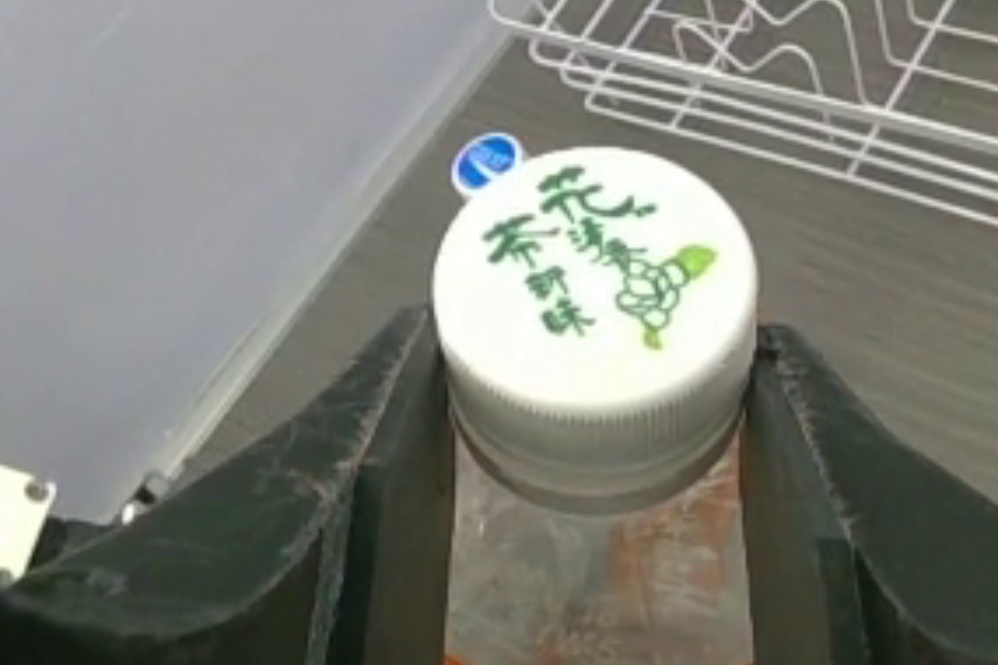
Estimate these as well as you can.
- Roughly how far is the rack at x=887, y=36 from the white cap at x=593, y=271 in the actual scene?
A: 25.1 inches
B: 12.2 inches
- A
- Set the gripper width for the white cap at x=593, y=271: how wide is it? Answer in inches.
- 1.1 inches
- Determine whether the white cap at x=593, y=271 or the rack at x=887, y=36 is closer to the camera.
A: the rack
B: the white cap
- B
